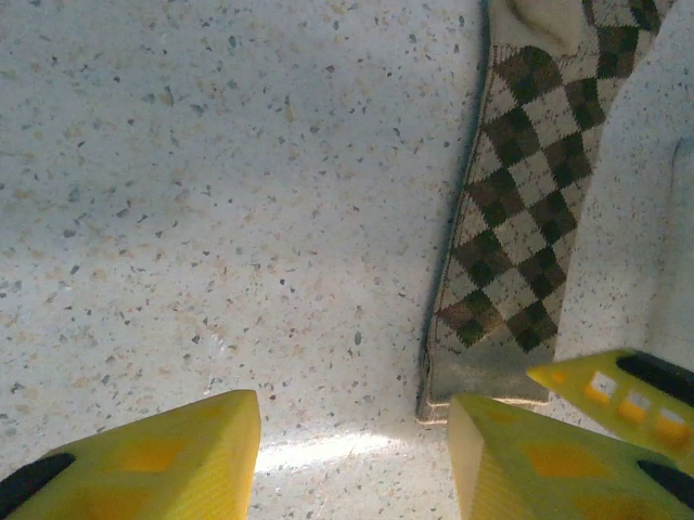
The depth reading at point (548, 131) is 19.4 centimetres.
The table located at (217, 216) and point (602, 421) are 14.6 centimetres apart.
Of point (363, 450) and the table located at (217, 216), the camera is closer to the table located at (217, 216).
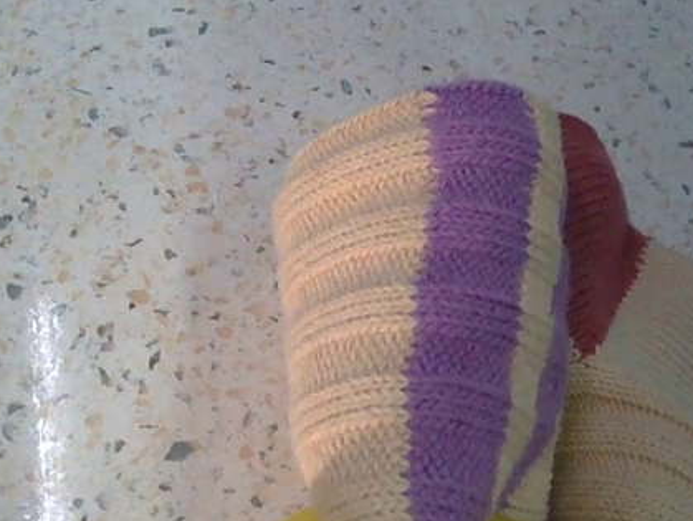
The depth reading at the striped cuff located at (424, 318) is 7.8 centimetres.
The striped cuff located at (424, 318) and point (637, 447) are 5.5 centimetres apart.
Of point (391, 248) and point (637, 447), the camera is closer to point (391, 248).
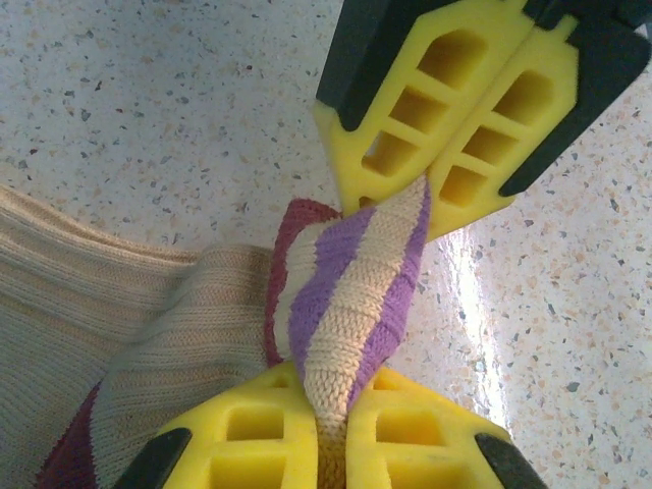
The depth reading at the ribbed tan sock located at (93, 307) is 13.0 centimetres.
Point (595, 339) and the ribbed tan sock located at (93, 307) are 17.9 centimetres apart.
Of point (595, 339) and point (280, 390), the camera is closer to point (280, 390).
